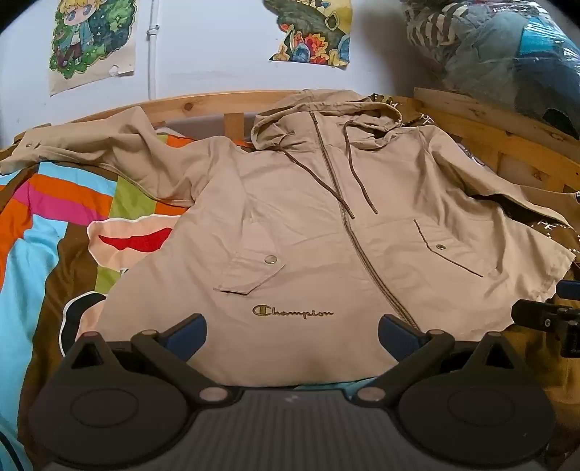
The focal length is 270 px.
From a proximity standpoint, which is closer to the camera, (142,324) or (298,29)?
(142,324)

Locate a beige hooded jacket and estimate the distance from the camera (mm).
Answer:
[326, 225], 394 mm

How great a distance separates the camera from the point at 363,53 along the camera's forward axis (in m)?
0.615

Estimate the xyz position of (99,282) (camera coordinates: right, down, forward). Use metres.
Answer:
(-0.224, 0.037, 0.251)

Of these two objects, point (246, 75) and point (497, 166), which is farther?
point (246, 75)

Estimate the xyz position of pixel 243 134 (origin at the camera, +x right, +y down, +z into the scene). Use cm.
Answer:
(-11.9, -27.2, 58.5)

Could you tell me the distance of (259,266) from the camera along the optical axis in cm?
30.6

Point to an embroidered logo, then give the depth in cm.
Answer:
(292, 312), 24.8 cm

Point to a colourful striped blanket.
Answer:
(54,225)

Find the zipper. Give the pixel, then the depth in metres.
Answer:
(348, 225), 0.395 metres

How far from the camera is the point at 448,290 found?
27.3 cm

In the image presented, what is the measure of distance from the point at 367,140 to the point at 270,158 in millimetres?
206

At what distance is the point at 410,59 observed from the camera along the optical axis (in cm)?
65.5

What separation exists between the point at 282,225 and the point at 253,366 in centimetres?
23.4

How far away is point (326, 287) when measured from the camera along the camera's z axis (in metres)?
0.282

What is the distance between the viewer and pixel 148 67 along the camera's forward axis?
1.528 ft

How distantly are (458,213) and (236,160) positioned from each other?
0.406m

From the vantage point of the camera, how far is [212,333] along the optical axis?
0.212 m

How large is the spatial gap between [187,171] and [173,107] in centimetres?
24.7

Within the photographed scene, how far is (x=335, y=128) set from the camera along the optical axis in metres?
0.524

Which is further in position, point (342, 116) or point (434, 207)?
point (342, 116)
